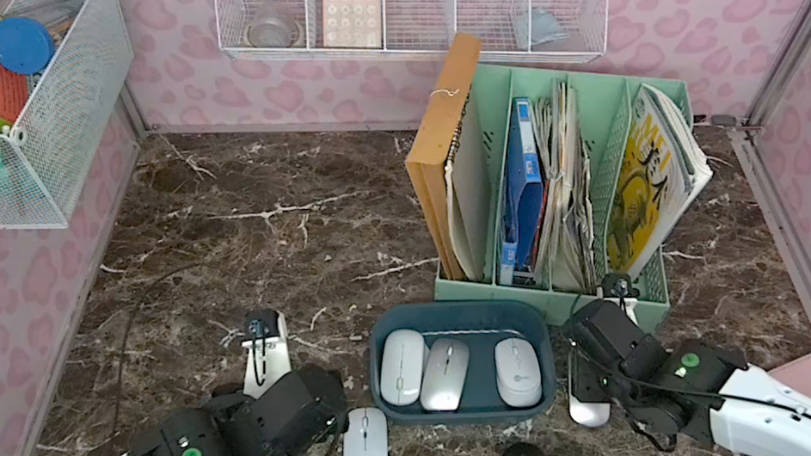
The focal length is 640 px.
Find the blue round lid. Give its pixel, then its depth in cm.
(22, 46), 76.1 cm
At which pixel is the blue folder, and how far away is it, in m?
(523, 195), 0.869 m
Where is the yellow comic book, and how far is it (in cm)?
(665, 166), 85.4 cm
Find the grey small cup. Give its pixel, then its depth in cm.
(545, 28), 102.2 cm
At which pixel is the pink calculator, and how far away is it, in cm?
(352, 3), 95.9 cm
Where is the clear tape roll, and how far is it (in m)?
(264, 32), 0.986 m
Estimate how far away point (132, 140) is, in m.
1.256
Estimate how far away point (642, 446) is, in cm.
85.3
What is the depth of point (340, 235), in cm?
107.7
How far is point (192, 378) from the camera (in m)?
0.920
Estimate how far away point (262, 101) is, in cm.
123.0
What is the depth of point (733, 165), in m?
1.171
